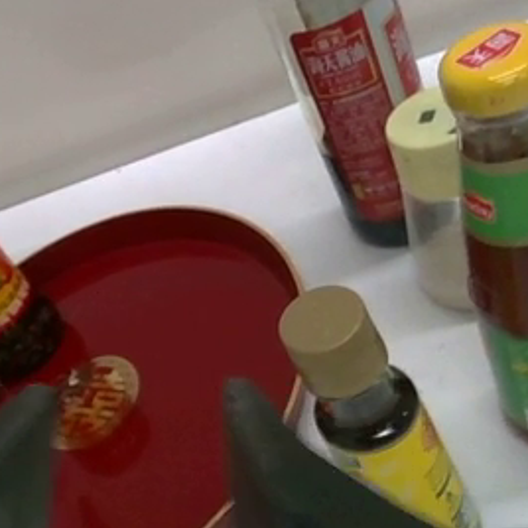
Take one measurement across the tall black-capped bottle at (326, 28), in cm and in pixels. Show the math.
True size ≈ 6.1 cm
Edges: (274, 45), (398, 6)
Size in the image = sqrt((398 - 274)^2 + (45 - 6)^2) = 130 px
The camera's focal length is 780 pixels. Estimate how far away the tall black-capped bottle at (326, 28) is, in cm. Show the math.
Depth = focal length * true size / size in the image = 780 * 6.1 / 130 = 36.6 cm
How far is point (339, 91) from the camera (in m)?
0.387
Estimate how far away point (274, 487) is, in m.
0.091
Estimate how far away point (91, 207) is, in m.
0.652
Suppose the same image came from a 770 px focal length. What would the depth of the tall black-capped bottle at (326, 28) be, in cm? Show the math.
Depth = focal length * true size / size in the image = 770 * 6.1 / 130 = 36.1 cm
